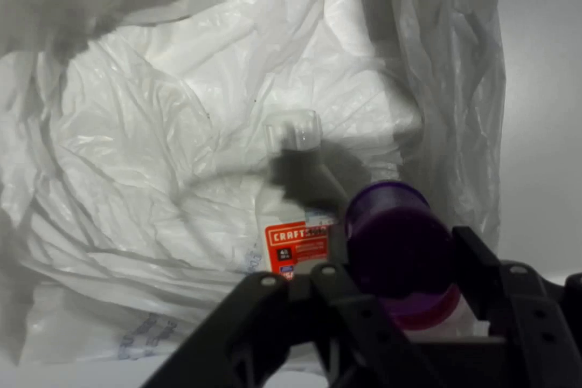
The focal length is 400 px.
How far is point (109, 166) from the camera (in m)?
0.24
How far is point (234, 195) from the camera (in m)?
0.26
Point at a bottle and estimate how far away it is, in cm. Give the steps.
Position in the image: (301, 201)
Edges: (258, 194), (345, 194)
Span in the image = 345 - 258 = 87 px
Physical span: about 5.6 cm
Distance from the camera = focal length * physical span / span in the image = 400 * 5.6 / 87 = 25.7 cm
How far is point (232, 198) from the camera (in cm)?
25.7
